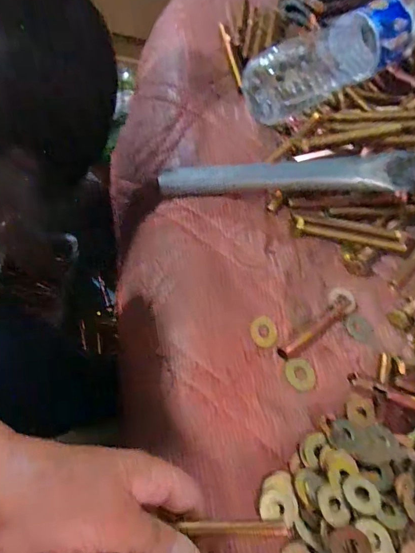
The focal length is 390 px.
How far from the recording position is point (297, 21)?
0.47 metres

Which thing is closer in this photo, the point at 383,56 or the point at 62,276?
the point at 383,56

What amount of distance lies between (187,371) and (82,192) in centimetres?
52.5

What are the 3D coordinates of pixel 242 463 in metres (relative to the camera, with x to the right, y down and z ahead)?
(0.023, 0.129, 0.264)

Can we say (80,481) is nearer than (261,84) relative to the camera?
Yes

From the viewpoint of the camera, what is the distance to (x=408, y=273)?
0.39m

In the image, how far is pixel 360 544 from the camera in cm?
25.1

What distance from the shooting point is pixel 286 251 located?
0.36 meters

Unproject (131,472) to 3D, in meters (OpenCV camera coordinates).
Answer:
(-0.041, 0.105, 0.199)

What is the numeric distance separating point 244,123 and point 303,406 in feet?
0.90

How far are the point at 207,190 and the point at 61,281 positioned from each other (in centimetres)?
54.0

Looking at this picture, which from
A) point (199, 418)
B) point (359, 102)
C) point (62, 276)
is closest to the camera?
point (199, 418)

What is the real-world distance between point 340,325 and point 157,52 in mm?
350

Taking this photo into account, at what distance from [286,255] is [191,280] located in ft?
0.29

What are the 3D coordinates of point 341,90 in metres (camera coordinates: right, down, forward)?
(0.138, -0.195, 0.445)

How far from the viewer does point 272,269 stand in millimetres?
346

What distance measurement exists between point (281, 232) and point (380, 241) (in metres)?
0.10

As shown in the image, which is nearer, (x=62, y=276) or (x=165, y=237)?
(x=165, y=237)

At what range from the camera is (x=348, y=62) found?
1.454 ft

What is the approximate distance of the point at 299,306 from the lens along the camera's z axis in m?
0.34

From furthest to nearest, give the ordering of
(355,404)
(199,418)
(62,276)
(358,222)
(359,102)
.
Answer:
1. (62,276)
2. (359,102)
3. (358,222)
4. (355,404)
5. (199,418)

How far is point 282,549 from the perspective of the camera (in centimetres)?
24.8

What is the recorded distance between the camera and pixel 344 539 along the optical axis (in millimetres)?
252
